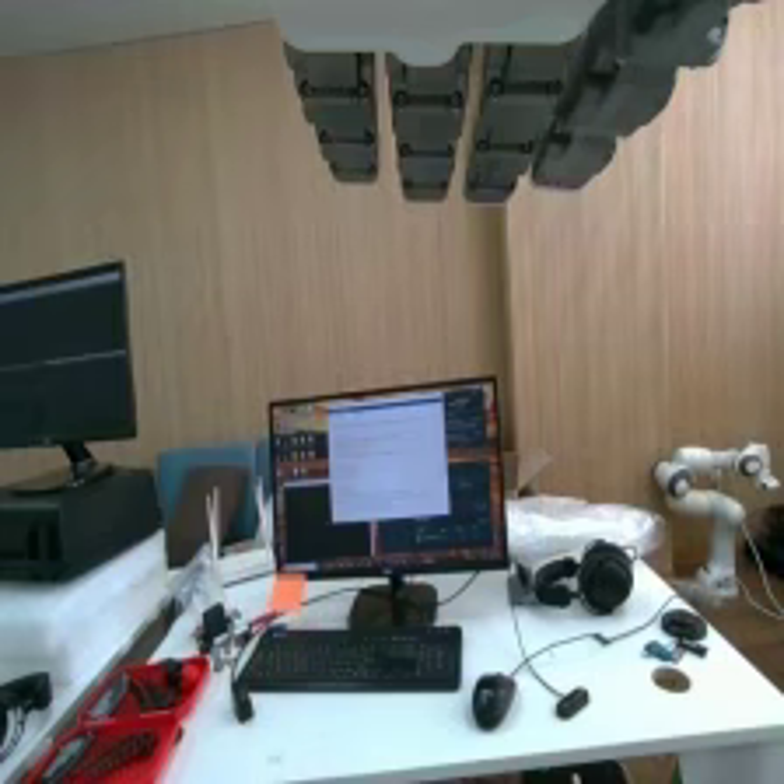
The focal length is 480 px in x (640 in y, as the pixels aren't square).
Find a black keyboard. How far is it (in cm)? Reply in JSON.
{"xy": [351, 659], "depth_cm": 95.4}
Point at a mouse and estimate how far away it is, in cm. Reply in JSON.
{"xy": [491, 701], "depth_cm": 78.9}
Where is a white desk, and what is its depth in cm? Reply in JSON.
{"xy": [351, 726], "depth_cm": 81.9}
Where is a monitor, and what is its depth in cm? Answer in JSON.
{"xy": [390, 474], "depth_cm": 110.2}
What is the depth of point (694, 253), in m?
2.63
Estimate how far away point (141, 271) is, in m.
2.71
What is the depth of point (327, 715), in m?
0.85
